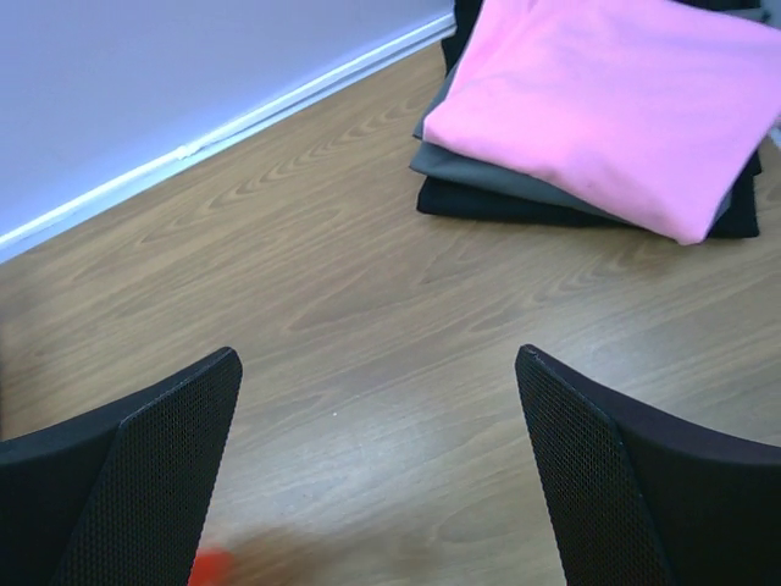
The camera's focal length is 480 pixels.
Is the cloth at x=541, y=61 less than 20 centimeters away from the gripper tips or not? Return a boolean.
false

